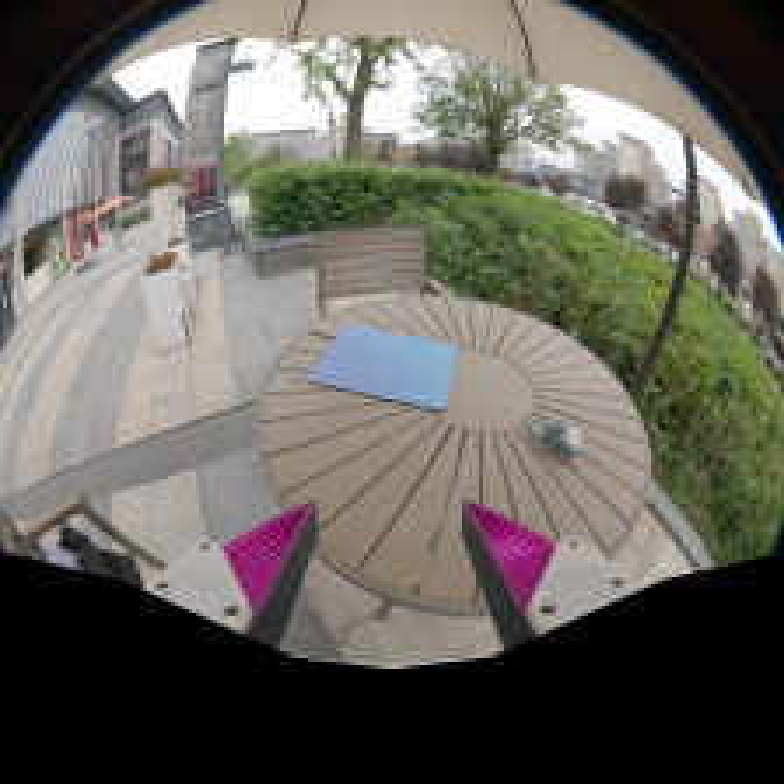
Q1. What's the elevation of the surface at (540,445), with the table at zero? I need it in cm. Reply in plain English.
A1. Relative to the table, the height of the surface at (540,445) is 0.0 centimetres.

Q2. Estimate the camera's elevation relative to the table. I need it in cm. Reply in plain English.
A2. The camera is 37.4 centimetres above the table.

